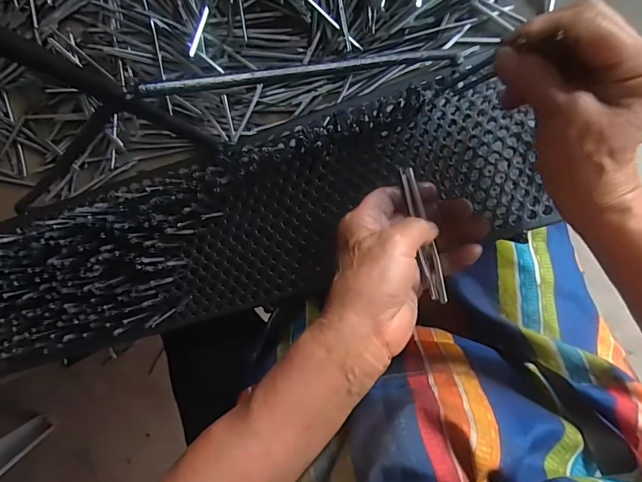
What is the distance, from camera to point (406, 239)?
0.911 ft

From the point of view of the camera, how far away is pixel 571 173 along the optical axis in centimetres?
26.1

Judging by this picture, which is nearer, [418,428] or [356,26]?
[418,428]

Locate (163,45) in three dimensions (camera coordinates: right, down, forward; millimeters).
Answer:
(-166, -206, 441)

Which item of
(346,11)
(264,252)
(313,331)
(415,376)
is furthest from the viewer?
(346,11)

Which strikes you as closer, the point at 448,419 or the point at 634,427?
the point at 448,419

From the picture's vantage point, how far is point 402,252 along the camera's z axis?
0.271m

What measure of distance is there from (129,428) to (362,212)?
105.7 centimetres

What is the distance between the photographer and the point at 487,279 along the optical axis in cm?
44.5

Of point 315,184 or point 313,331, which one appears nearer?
point 313,331

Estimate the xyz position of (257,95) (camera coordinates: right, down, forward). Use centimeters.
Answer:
(-6.6, -15.1, 44.1)

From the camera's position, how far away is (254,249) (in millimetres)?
378

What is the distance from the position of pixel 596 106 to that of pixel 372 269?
15.0 cm

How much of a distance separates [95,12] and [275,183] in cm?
30.5

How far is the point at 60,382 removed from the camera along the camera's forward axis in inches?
40.06

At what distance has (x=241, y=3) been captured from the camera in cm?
43.0

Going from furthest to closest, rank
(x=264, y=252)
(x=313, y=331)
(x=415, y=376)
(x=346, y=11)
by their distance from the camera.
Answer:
(x=346, y=11)
(x=264, y=252)
(x=415, y=376)
(x=313, y=331)

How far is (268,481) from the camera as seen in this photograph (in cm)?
26.4

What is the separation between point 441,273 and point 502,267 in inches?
6.46

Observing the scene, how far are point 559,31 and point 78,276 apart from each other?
38.8 centimetres

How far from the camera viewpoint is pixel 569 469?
0.957 ft

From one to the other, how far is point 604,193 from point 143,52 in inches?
17.04

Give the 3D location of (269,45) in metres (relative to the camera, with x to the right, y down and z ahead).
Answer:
(-0.054, -0.201, 0.438)
